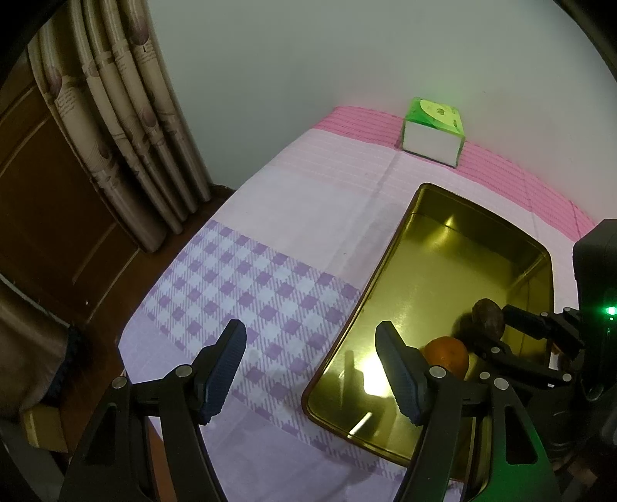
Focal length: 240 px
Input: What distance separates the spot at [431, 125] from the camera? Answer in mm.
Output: About 268 mm
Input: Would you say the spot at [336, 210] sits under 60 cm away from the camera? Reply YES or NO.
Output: YES
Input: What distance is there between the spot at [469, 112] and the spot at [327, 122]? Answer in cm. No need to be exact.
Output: About 28 cm
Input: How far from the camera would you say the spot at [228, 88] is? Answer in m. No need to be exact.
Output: About 0.52 m
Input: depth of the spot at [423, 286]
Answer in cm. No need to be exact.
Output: About 20 cm
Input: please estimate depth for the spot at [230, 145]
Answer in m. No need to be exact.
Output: About 0.73 m
